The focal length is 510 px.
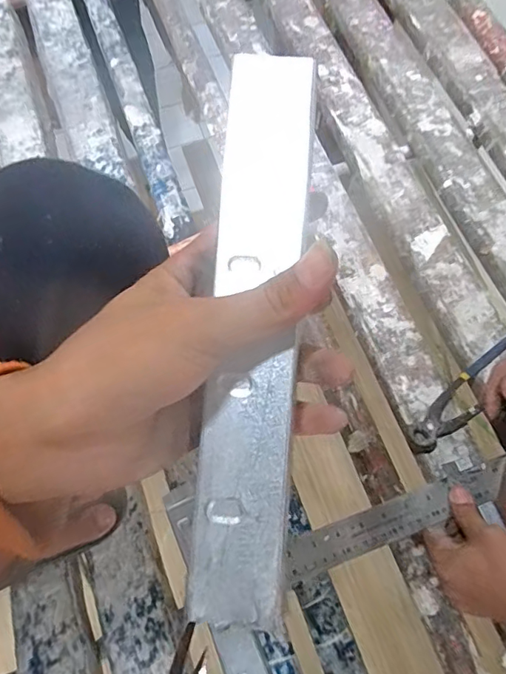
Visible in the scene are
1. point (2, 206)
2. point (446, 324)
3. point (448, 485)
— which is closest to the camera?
point (2, 206)

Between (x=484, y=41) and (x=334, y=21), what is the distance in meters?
0.255

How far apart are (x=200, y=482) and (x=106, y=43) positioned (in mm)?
832

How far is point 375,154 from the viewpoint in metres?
0.728

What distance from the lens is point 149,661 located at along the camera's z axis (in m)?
0.508

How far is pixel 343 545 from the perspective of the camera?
1.589ft

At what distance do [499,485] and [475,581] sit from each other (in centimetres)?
10.7

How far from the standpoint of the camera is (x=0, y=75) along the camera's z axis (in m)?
0.789

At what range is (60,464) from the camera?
19.2 centimetres

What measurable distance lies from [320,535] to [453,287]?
35.9 centimetres

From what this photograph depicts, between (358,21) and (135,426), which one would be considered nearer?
(135,426)

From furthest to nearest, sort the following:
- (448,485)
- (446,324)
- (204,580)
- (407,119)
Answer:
(407,119) → (446,324) → (448,485) → (204,580)

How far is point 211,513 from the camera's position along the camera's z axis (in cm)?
21.0

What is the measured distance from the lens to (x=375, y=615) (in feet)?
6.446

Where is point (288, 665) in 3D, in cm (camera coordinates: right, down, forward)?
(3.6, 32.7, 50.7)

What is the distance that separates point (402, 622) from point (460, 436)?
1.679 metres

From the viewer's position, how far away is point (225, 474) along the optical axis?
0.693 ft

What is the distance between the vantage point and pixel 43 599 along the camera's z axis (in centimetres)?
52.8

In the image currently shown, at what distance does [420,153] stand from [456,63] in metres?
0.186

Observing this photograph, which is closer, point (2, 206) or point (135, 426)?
point (135, 426)

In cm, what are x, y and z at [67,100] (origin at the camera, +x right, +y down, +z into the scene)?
(-28.0, -35.8, 77.0)

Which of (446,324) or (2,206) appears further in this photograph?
(446,324)

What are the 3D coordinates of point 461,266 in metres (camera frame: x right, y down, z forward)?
(0.272, -0.092, 0.665)
